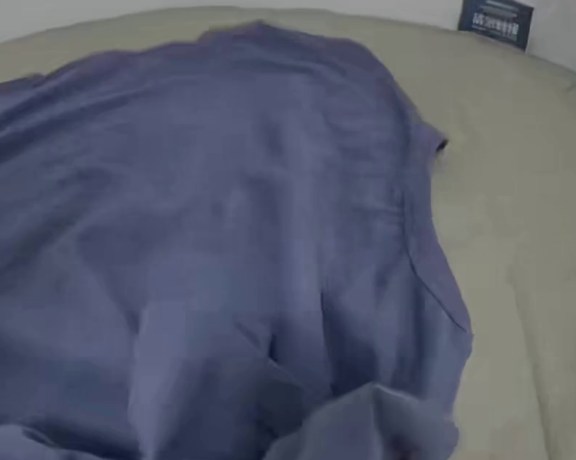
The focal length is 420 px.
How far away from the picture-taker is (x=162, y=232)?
214 millimetres

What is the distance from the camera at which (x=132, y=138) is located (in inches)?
11.55

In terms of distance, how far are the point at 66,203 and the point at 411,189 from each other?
211 millimetres

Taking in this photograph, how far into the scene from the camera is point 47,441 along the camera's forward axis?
11.4 cm

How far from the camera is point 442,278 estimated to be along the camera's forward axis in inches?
7.78

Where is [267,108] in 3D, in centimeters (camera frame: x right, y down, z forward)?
(-1.5, -9.7, 32.4)

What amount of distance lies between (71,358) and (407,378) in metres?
0.137

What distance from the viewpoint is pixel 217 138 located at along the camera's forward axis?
0.289m

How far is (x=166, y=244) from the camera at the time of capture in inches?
8.16

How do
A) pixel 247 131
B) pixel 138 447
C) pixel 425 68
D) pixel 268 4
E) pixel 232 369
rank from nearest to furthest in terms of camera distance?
pixel 138 447
pixel 232 369
pixel 247 131
pixel 425 68
pixel 268 4

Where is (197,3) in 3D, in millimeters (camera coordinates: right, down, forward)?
(-209, -574, 941)

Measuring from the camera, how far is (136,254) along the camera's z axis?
201 mm

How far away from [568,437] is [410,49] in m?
0.589

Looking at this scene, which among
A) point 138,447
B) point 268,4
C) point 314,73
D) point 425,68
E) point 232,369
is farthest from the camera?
point 268,4

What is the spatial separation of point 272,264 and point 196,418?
0.274 feet

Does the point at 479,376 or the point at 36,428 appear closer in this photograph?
the point at 36,428

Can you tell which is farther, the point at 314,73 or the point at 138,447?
the point at 314,73

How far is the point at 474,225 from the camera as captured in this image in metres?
0.244

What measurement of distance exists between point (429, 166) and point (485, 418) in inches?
6.92

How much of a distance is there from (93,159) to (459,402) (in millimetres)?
270

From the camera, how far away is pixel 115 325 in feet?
0.531

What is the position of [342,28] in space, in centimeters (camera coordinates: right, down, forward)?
(9.3, -36.7, 70.2)
